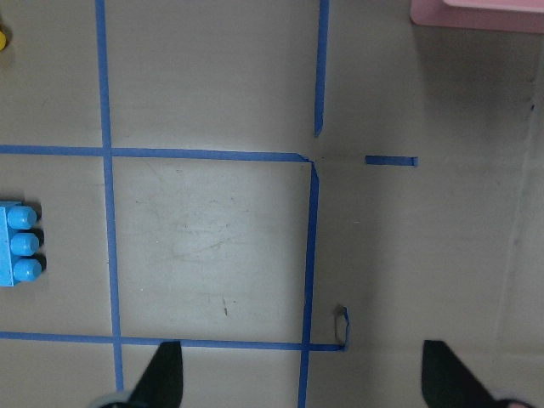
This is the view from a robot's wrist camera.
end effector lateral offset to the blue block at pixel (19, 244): left 306 mm
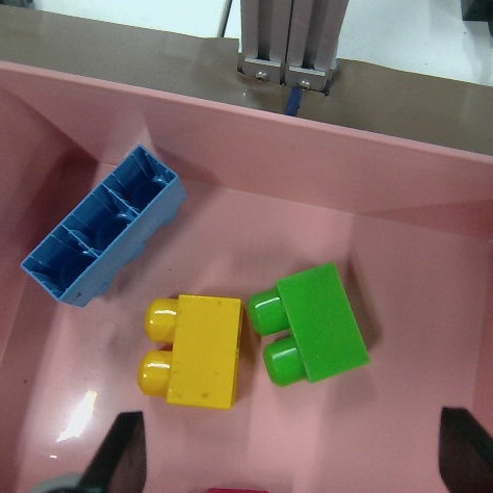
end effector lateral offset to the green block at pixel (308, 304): right 20 mm
